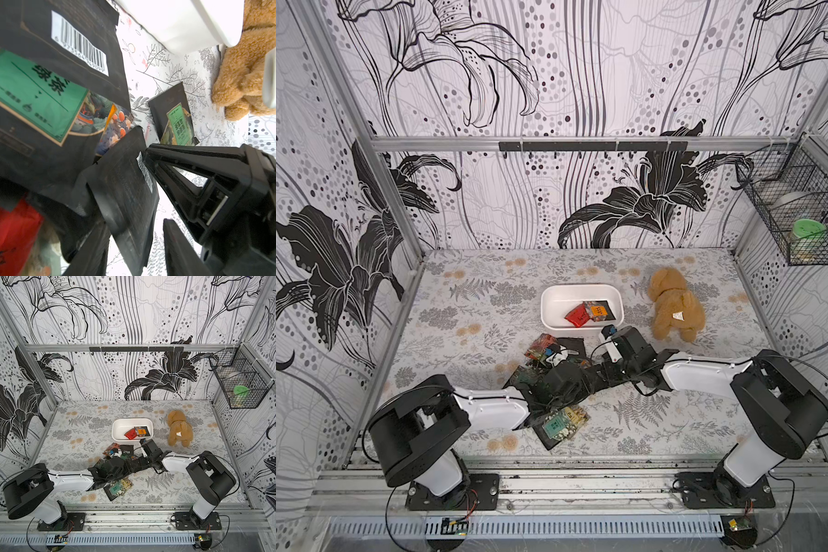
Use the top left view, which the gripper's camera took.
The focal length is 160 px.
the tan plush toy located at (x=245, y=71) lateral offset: Right: 187mm
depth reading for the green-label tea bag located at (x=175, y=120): 195mm
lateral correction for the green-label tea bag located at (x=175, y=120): Right
